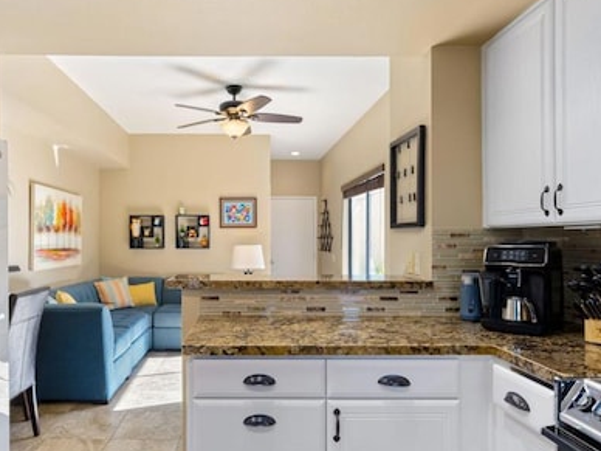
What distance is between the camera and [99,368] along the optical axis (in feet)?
11.4

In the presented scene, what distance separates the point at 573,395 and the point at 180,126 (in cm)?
449

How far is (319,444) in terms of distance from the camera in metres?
1.71

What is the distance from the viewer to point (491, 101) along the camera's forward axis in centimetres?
239

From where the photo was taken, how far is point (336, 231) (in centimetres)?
712

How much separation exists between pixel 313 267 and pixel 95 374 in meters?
5.00

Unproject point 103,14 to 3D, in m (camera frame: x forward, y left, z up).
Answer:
(1.99, 0.85, 0.90)

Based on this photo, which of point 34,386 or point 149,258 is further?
point 149,258

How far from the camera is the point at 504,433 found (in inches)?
67.9

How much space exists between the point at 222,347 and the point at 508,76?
66.5 inches

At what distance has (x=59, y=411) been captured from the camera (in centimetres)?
335

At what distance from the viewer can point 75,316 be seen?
340 centimetres

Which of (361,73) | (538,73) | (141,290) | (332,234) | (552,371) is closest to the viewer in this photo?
(552,371)

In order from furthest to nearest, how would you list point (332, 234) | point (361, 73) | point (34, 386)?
point (332, 234) > point (361, 73) > point (34, 386)

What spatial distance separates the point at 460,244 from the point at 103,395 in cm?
277

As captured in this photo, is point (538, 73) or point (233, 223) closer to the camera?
point (538, 73)

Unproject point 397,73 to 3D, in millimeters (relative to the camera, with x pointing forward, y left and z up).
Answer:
(2966, -556, 895)

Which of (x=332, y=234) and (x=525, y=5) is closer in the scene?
(x=525, y=5)

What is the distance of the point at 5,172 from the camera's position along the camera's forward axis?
2.06m

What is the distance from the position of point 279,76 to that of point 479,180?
7.07ft

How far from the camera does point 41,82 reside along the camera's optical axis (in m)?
3.42

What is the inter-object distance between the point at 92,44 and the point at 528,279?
2.24 metres

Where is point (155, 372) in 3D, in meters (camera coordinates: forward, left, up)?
(4.45, 1.39, -1.40)
